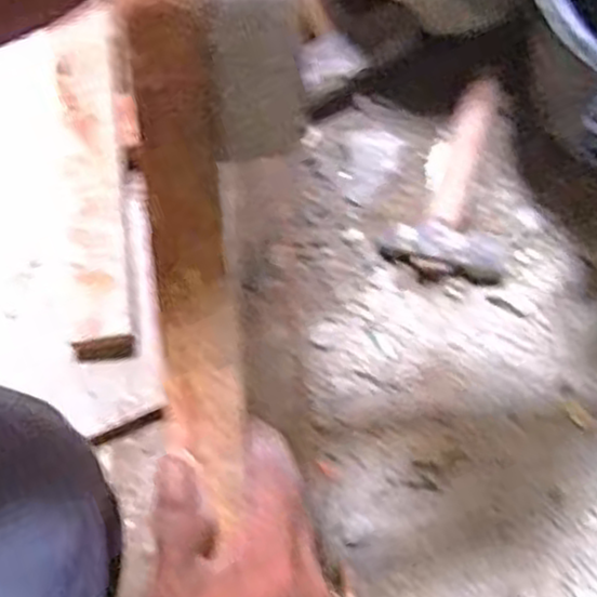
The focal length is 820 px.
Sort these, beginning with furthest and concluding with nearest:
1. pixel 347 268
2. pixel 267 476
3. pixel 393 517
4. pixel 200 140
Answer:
pixel 347 268, pixel 393 517, pixel 267 476, pixel 200 140

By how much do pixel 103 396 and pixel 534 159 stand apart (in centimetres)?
44.2

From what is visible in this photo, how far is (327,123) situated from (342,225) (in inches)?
4.18

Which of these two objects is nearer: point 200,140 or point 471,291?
point 200,140

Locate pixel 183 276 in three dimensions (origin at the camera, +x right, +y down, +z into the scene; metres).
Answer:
(-0.048, -0.009, 0.344)

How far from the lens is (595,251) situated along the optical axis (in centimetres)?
73.7

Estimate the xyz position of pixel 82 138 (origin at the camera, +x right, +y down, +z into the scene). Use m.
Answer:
(-0.188, -0.140, 0.727)

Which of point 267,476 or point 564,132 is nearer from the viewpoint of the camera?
point 267,476

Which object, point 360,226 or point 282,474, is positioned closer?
point 282,474

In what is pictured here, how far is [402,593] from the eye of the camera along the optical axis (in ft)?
2.135

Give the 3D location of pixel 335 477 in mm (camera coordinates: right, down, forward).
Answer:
(31, 146, 679)

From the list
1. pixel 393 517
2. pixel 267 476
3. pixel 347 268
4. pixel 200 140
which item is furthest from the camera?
pixel 347 268

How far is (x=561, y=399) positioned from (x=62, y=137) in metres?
0.492

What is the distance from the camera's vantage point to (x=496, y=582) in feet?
2.143

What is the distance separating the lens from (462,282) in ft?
2.377

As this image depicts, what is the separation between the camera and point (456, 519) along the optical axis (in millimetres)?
665

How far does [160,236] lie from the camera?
338 millimetres

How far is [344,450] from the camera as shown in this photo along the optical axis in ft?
2.260

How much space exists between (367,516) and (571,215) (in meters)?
0.331

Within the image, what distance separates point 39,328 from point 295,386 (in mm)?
220

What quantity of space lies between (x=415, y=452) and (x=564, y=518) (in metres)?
0.131

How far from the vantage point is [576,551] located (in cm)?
65.8

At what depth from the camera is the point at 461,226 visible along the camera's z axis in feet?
2.421
